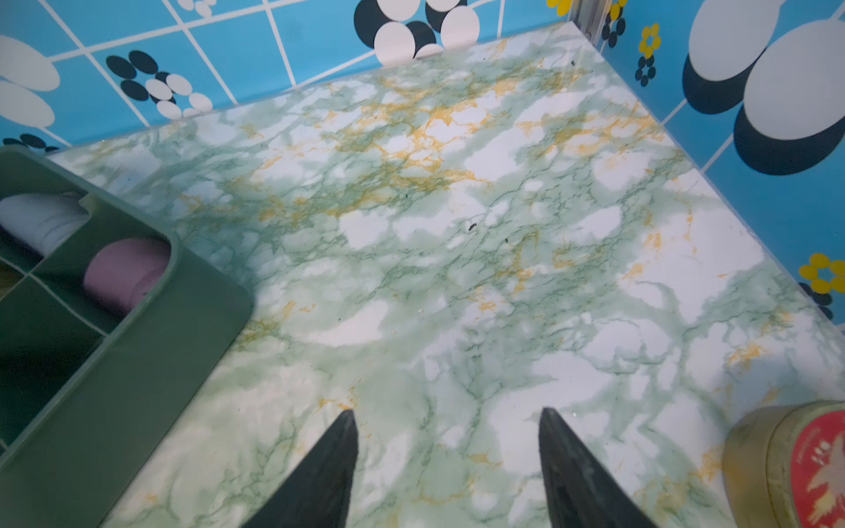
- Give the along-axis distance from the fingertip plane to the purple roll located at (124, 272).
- Around 0.113m forward.
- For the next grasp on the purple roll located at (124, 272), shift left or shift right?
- Pretty sure it's left.
